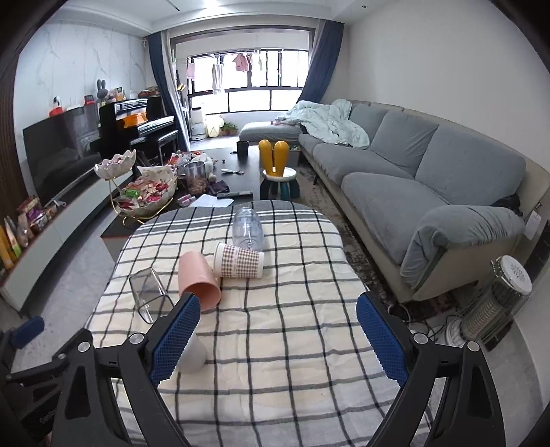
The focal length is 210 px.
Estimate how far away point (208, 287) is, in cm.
35.9
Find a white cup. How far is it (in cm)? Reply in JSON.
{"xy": [193, 356], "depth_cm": 25.2}
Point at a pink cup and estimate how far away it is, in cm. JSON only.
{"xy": [195, 276], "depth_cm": 32.8}
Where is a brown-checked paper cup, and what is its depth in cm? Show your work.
Position in the image: (233, 261)
Edge pixels: (214, 258), (263, 265)
Size in the image = sqrt((263 - 214)**2 + (265 - 258)**2) = 49 px
True size ~ 9.1 cm
Distance from the camera = focal length * true size / size in the image = 210 * 9.1 / 49 = 39.0 cm
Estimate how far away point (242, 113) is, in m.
4.126
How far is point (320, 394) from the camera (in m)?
0.236
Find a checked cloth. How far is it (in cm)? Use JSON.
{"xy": [293, 371], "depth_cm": 26.8}
